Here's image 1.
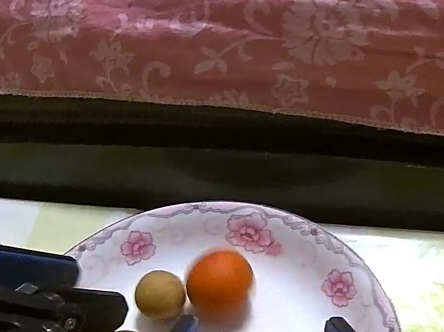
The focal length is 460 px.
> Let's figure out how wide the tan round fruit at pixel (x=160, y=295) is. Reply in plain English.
A grasp on the tan round fruit at pixel (x=160, y=295) requires a jaw opening of about 1.0 inches.
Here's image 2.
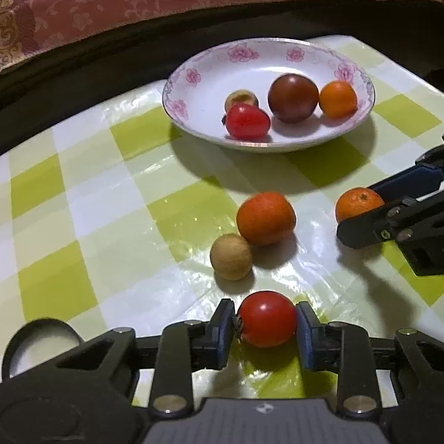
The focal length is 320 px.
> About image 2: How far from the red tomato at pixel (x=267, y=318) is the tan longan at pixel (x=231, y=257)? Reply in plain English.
The distance from the tan longan at pixel (x=231, y=257) to the red tomato at pixel (x=267, y=318) is 1.9 inches.
